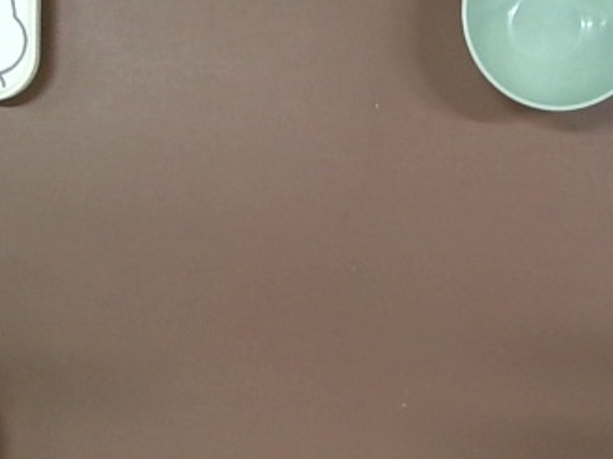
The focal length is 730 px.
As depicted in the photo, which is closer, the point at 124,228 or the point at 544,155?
the point at 544,155

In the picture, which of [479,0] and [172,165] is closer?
[479,0]

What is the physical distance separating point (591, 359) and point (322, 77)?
0.910 feet

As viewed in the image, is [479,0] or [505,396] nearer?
[479,0]

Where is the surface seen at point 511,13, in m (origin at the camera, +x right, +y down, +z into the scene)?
(0.135, -0.143, 0.473)

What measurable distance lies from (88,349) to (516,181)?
33.2 centimetres

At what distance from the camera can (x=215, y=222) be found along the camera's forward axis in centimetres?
52.5

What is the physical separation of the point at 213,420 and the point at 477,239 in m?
0.234

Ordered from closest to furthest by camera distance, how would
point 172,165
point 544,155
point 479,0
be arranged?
point 479,0 → point 544,155 → point 172,165

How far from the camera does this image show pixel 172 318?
536 mm

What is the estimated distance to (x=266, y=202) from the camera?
0.519 meters

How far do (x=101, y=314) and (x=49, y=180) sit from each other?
0.102 metres

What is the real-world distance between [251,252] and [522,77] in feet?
0.730

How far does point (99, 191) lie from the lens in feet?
1.753

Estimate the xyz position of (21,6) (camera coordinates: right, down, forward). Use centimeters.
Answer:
(-19.1, -15.0, 52.5)

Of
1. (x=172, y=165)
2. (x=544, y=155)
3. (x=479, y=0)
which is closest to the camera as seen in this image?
(x=479, y=0)

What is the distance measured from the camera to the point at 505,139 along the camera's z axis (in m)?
0.493

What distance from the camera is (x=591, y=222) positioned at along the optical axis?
0.490 m

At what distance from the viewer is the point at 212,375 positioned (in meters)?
0.537

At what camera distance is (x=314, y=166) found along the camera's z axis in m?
0.512

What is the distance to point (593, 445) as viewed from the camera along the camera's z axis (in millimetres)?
504

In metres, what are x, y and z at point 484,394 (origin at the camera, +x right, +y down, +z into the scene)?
(0.130, 0.121, 0.511)

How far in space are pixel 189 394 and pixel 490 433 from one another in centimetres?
22.3
